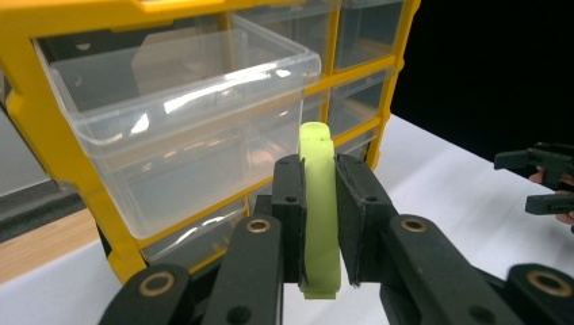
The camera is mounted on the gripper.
In terms of depth, which comes first from the camera: the point at (248, 14) or the point at (547, 157)? Should be the point at (248, 14).
Estimate the real-world distance between the point at (519, 195) and the point at (77, 180). Report lengths in inches. A rough figure will do. 24 inches or so.
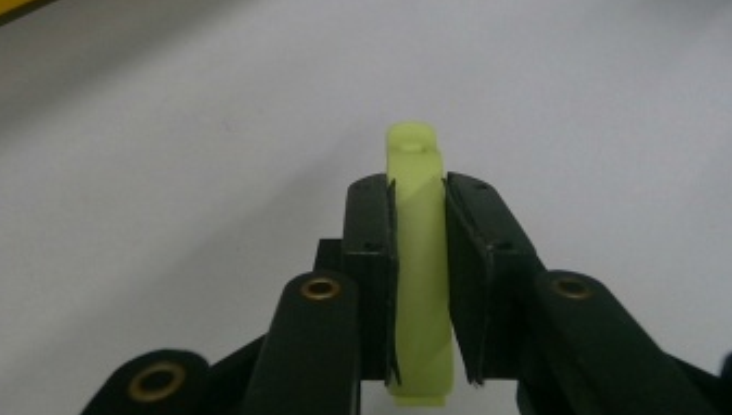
In terms of depth, which comes first from the camera: the point at (665, 313) or the point at (465, 270)? Should be the point at (465, 270).
Estimate the real-world distance between the point at (402, 164) and the point at (465, 270). Report lengths in inches. A rough figure will do. 1 inch or so.
